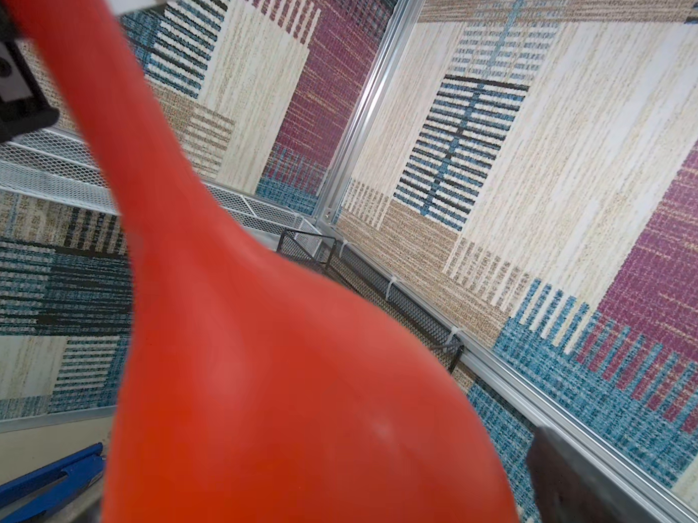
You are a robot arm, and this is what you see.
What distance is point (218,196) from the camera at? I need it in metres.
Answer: 0.573 metres
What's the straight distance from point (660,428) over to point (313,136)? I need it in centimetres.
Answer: 64.4 centimetres
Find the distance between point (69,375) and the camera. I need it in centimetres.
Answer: 59.5 centimetres
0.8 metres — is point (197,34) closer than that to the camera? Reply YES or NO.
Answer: YES
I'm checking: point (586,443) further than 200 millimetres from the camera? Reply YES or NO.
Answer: YES
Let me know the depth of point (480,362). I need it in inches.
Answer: 17.4 inches
